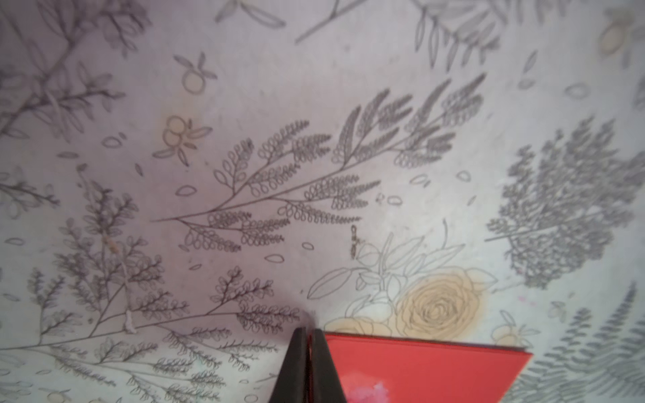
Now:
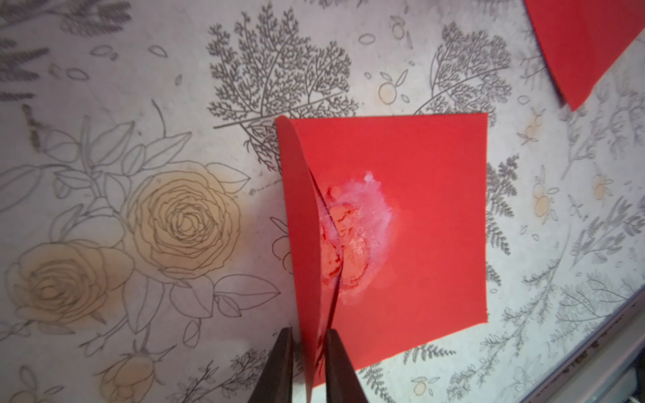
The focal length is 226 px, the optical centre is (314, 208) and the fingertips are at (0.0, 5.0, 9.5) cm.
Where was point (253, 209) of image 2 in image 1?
[490, 304]
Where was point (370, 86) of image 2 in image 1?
out of view
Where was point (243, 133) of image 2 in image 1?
[508, 244]
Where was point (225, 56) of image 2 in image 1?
[521, 176]
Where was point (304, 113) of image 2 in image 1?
[573, 226]
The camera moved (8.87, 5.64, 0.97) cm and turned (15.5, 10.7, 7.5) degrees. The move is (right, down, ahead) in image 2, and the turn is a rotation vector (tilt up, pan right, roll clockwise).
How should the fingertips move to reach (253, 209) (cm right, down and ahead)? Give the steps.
In image 1: (490, 304)
Lens distortion: small
Corrected for the turn = (490, 304) rotated by (-15.5, -10.7, -7.5) degrees = (464, 345)
Disparity in x = 464 - 253 = 211 px
Pixels from centre = 464 - 314 = 150 px
Depth = (focal length × move right - pixels from centre × move ahead) / disparity = (226 × 8.87 - 150 × 0.97) / 211 = (2004.62 - 145.5) / 211 = 1859.12 / 211 = 8.8 cm
Right of the camera = (x - centre x) × depth / focal length = (253 - 314) × 8.8 / 226 = -2.4 cm
Down from the camera = (y - centre y) × depth / focal length = (209 - 208) × 8.8 / 226 = 0.0 cm
From the fingertips = (right, down, depth) - fingertips = (-2.4, 0.0, 8.8) - (0.0, 5.0, 9.5) = (-2.4, -5.0, -0.7) cm
Would closing now pinch that exact spot? no
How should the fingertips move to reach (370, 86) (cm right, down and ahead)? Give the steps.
In image 1: out of view, so can't triangulate
Depth ≈ 9.9 cm
Right of the camera ≈ 2.4 cm
Down from the camera ≈ -5.0 cm
From the fingertips = (right, down, depth) - fingertips = (2.4, -5.0, 9.9) - (0.0, 5.0, 9.5) = (2.4, -10.0, 0.4) cm
Would closing now pinch that exact spot? no
